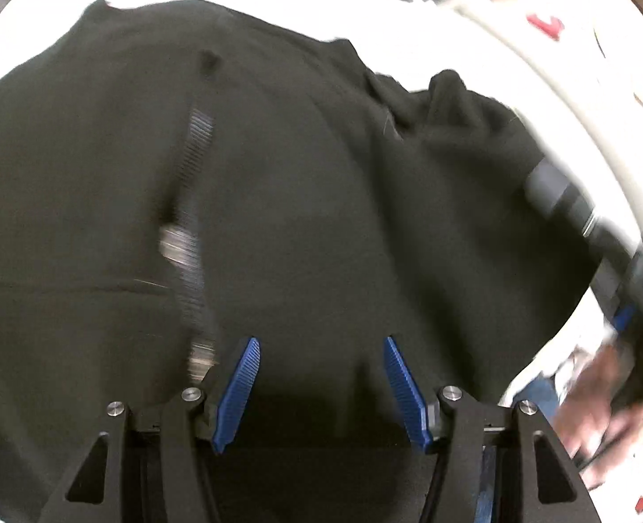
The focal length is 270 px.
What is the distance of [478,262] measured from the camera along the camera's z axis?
0.15 metres

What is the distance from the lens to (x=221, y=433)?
0.203 feet

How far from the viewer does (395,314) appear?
152 mm

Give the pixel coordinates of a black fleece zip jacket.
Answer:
(303, 187)

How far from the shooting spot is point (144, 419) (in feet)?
0.20

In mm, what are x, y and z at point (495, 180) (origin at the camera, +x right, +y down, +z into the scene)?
(119, -57, 155)

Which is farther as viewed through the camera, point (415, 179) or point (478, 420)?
point (415, 179)

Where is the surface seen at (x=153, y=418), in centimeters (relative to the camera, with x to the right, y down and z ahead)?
(-5.3, 4.8, 6.3)

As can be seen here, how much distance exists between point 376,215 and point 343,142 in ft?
0.22

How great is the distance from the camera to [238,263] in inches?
5.61

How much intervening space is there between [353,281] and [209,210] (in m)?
0.09

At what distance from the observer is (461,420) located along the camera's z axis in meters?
0.06

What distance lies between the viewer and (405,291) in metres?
0.16

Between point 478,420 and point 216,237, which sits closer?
point 478,420

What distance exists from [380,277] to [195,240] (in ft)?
0.36

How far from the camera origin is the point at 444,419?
66 millimetres

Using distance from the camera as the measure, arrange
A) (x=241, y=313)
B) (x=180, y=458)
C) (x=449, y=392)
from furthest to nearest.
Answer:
(x=241, y=313), (x=449, y=392), (x=180, y=458)

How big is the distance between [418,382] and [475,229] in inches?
4.63
